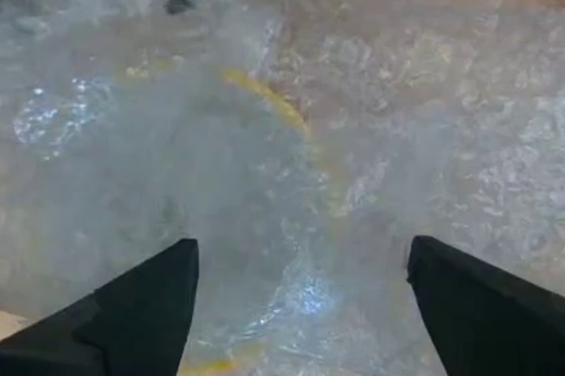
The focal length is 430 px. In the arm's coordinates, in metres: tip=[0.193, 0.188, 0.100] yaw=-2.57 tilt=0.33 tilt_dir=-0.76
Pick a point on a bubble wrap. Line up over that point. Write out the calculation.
Bubble wrap: pixel (297, 123)
Spot straight below the gripper: (301, 209)
Error right in the image ≈ -0.002 m
Error up in the image ≈ 0.042 m
Image right, in the arm's axes = (cos(yaw), sin(yaw)) = (cos(-2.57), sin(-2.57)) = (-0.841, -0.541)
Image up, in the arm's axes = (-sin(yaw), cos(yaw)) = (0.541, -0.841)
Move = error right × image right + error up × image up = -0.002 × (-0.841, -0.541) + 0.042 × (0.541, -0.841) = (0.024, -0.034) m
Target = tip + move = (0.193, 0.188) + (0.024, -0.034) = (0.217, 0.154) m
Distance to move = √(0.024² + (-0.034)²) = 0.042 m
Lined up before the move (within 0.02 m)? 0.042 ≥ 0.02, so no
